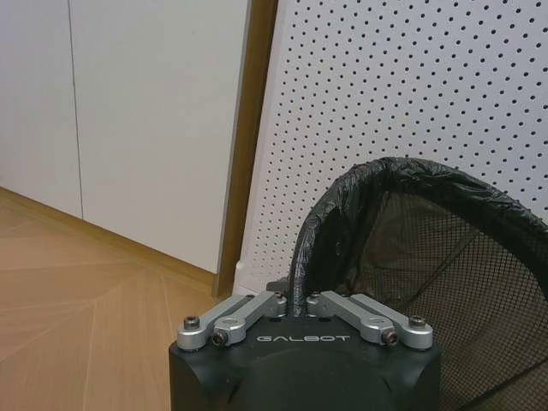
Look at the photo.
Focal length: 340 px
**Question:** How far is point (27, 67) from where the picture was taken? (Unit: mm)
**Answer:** 753 millimeters

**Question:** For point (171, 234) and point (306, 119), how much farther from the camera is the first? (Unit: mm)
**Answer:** 221 millimeters

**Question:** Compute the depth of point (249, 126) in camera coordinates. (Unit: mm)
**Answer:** 622 millimeters

